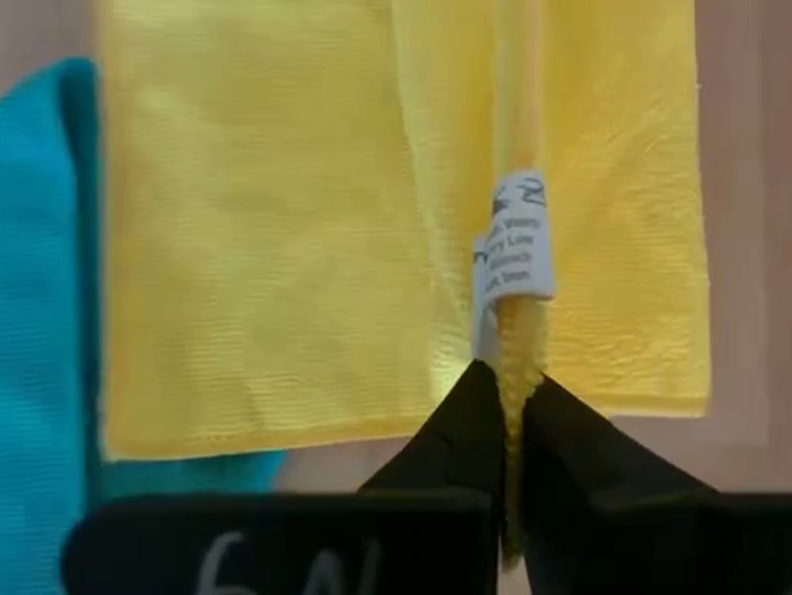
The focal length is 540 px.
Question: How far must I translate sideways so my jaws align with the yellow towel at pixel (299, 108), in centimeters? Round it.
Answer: About 6 centimeters left.

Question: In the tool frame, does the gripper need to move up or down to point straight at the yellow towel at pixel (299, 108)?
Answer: Go up.

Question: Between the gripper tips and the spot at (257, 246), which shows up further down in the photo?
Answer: In the photo, the gripper tips appear further down.

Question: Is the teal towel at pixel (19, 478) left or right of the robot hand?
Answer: Left, that's it.

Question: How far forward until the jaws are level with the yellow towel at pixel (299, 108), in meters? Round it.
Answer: It's 0.09 meters.

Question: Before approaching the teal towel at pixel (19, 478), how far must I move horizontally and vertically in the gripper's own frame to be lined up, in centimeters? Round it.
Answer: Go 15 centimeters left and 6 centimeters down.

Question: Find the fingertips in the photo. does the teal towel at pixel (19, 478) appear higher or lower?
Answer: In the photo, the teal towel at pixel (19, 478) appears lower than the fingertips.

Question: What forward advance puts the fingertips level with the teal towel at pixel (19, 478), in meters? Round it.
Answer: Around 0.04 meters forward.

